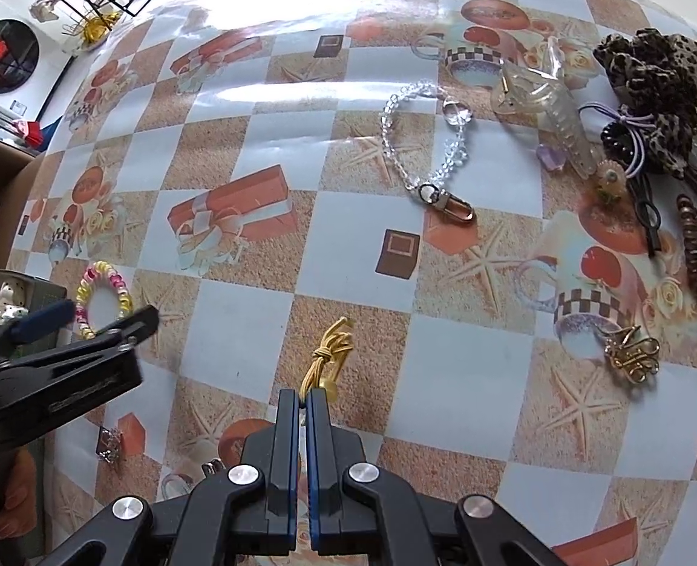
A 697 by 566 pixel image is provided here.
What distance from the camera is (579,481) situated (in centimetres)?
14.5

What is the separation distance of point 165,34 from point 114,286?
300mm

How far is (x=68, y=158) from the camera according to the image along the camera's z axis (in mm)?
315

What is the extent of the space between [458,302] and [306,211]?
10.2 centimetres

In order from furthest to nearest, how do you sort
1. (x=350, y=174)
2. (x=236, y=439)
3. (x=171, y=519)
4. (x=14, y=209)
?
(x=14, y=209) → (x=350, y=174) → (x=236, y=439) → (x=171, y=519)

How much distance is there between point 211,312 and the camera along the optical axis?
8.57 inches

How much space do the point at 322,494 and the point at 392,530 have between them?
0.019 metres

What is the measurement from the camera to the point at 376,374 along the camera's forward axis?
18.6 centimetres

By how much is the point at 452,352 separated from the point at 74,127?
0.465 m

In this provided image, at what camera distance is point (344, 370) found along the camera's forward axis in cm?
19.0

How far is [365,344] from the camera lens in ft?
0.627

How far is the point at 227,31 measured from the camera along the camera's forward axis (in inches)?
11.16

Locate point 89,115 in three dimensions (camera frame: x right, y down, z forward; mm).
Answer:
(-292, -206, 325)

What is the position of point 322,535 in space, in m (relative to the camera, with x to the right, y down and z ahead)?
(-0.004, 0.051, 0.063)

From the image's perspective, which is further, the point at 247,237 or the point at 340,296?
the point at 247,237

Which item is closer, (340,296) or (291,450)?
(291,450)

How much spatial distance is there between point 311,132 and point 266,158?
0.115 ft

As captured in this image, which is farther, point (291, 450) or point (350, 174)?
point (350, 174)

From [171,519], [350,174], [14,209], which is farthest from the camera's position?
[14,209]

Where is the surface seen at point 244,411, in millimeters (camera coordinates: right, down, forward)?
(-58, 73, 197)

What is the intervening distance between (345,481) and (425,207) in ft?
0.519

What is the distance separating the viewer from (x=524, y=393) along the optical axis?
0.544 feet

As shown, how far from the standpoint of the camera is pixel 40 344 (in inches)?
8.93
